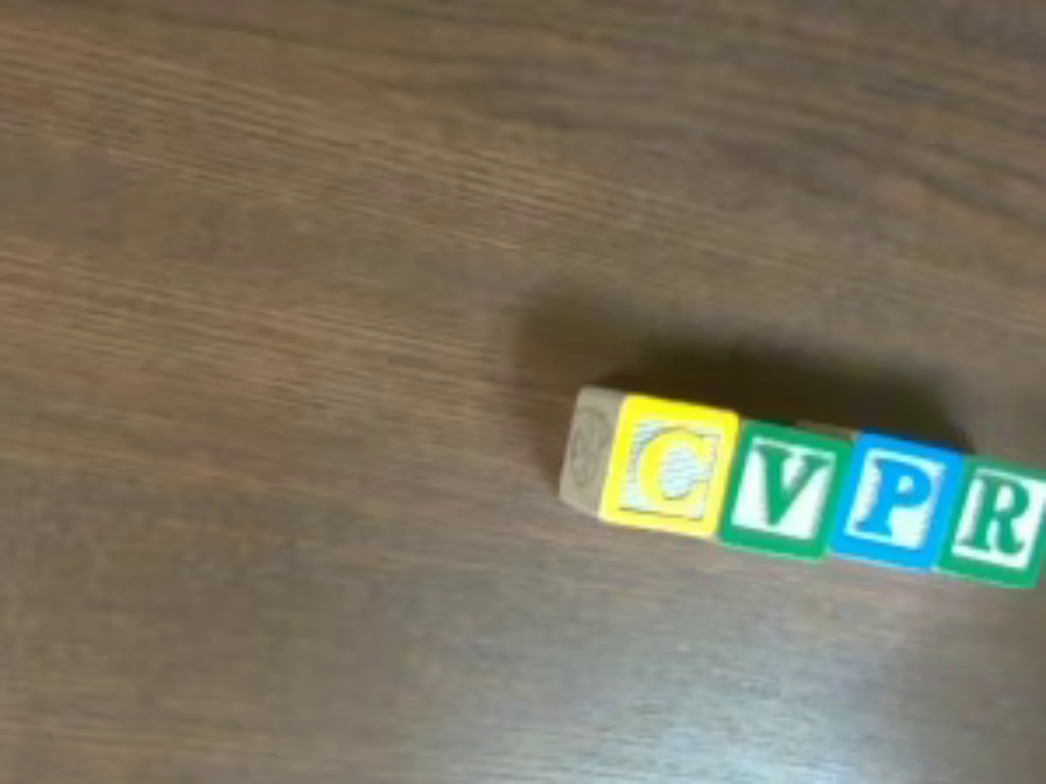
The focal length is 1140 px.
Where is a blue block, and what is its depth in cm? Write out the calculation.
Pixel: (904, 477)
Opposite edges: (883, 565), (910, 442)
Size in the image = sqrt((910 - 883)^2 + (565 - 442)^2) = 126 px
Real size ≈ 3.0 cm
Depth = focal length * real size / size in the image = 1140 * 3.0 / 126 = 27.1 cm
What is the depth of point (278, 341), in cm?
27.1
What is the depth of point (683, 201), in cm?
28.3
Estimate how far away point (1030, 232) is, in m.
0.30
